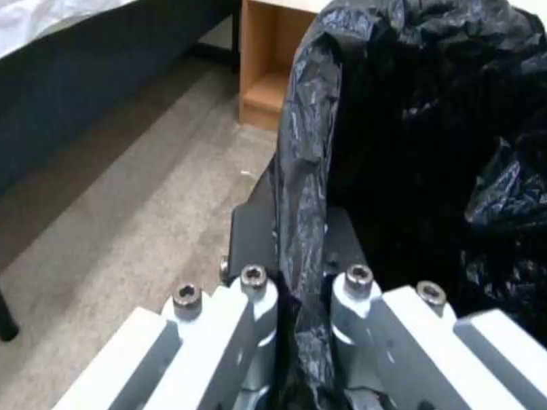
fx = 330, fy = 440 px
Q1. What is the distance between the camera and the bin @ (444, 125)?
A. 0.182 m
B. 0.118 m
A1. A.

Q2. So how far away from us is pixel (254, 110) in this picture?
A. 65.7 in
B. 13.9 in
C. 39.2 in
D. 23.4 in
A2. C.

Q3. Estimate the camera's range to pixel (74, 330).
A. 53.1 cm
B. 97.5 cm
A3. A.

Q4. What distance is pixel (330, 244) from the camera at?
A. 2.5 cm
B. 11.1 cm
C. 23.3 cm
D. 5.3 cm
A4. B.

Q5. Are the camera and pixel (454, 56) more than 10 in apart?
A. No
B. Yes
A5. A.

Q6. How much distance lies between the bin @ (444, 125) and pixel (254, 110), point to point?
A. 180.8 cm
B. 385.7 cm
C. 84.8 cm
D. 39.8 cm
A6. C.

